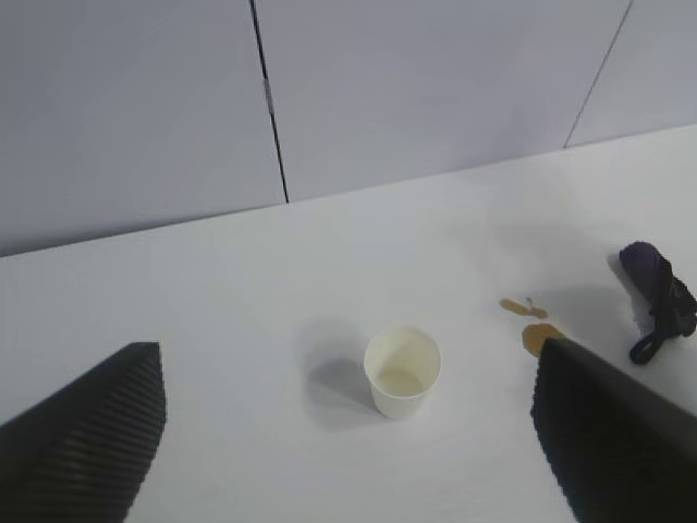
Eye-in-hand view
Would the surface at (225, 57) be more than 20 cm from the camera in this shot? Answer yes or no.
yes
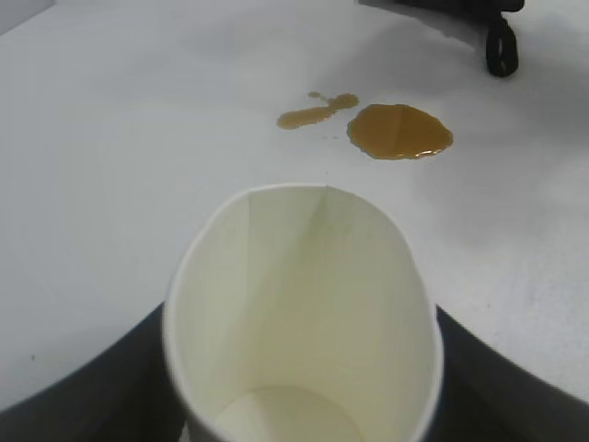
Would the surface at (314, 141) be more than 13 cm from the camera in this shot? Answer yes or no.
yes
